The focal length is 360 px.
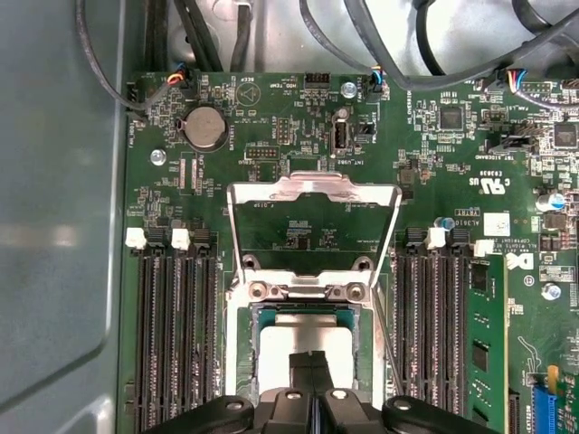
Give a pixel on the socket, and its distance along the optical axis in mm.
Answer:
(308,289), 162 mm

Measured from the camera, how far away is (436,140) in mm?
179

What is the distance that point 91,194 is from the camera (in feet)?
0.501

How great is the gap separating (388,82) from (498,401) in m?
0.152

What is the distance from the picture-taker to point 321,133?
0.587ft

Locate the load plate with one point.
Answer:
[312, 190]

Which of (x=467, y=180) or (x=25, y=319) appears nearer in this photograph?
(x=25, y=319)

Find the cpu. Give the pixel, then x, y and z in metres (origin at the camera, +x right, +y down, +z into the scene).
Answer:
(308, 336), at (0.009, 0.054, 0.166)

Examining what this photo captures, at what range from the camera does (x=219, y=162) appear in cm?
17.8

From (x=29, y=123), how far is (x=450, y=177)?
0.177 m

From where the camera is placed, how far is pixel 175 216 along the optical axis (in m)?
0.177

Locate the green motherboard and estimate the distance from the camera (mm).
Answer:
(434,163), 178 mm

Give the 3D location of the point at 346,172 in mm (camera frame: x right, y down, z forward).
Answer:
(29, -24, 178)

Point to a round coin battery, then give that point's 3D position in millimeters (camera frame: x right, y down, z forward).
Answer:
(205, 127), at (-40, -45, 174)

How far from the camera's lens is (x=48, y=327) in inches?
4.94

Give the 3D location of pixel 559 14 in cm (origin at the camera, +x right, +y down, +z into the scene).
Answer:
(15.1, -11.5, 19.8)

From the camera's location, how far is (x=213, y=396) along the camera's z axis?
17.1 cm

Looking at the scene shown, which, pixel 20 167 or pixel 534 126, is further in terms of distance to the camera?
pixel 534 126

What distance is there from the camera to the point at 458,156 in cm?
17.9

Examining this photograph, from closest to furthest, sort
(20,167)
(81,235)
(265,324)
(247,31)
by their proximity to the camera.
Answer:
(20,167), (81,235), (265,324), (247,31)

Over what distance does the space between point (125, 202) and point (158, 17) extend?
0.346ft

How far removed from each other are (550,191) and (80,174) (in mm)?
218
